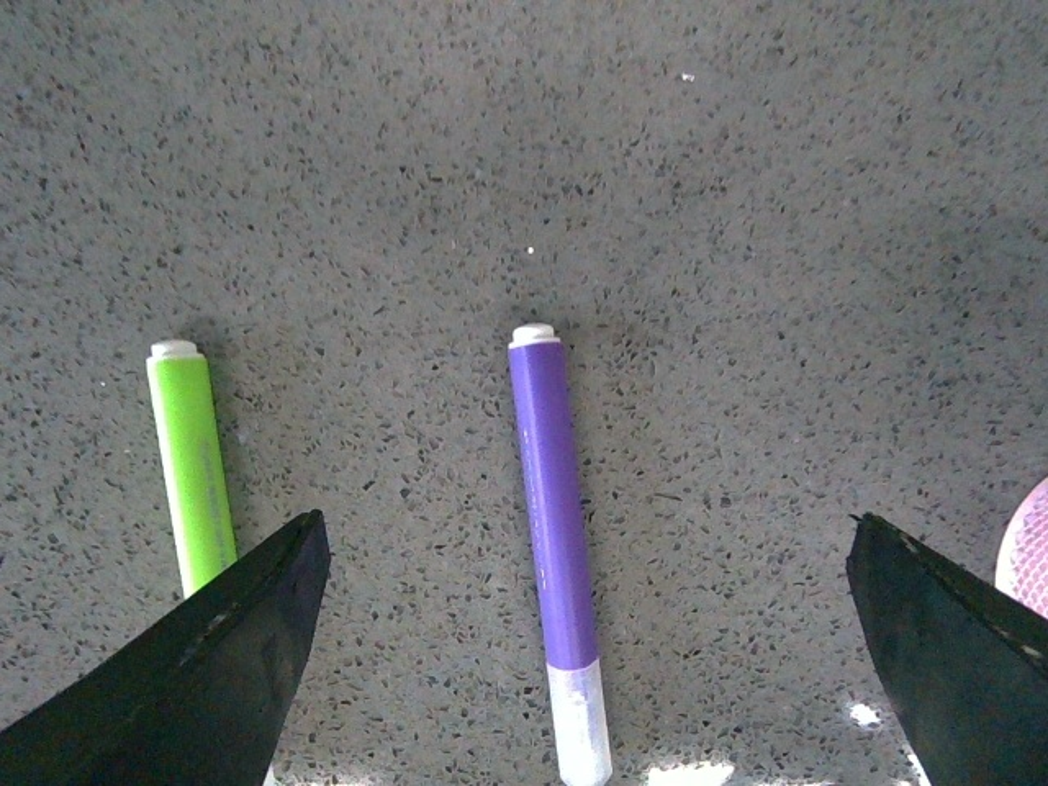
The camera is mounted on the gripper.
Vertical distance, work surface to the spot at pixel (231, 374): 0.0 centimetres.
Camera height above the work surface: 19.3 centimetres.
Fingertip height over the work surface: 9.1 centimetres.
